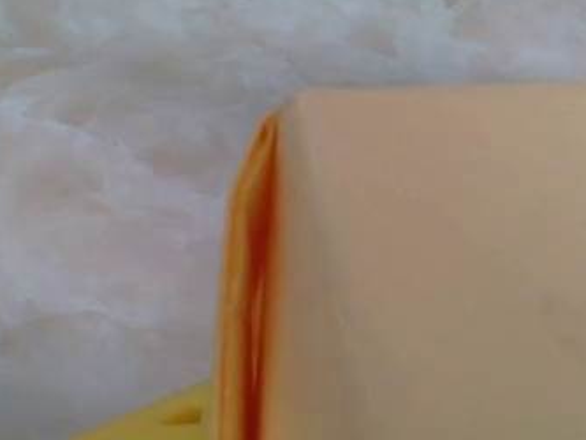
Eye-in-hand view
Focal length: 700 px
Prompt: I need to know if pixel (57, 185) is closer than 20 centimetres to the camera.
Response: no

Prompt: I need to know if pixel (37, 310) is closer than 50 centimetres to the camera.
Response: yes

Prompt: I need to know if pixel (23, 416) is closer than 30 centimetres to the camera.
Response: yes

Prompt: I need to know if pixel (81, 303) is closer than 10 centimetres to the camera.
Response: no

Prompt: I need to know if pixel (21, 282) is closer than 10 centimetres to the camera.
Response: no

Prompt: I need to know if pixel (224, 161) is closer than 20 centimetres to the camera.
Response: no

